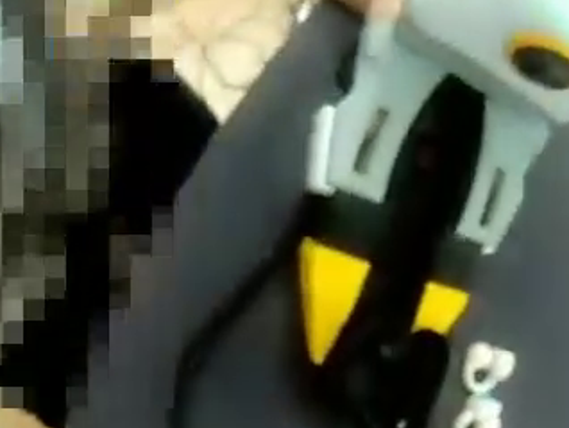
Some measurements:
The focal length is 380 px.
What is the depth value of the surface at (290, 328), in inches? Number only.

6.3

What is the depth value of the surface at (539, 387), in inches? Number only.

7.2

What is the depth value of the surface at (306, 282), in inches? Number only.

5.5

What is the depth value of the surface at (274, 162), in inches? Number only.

6.9

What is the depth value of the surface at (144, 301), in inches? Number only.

5.9

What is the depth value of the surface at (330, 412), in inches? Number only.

6.0

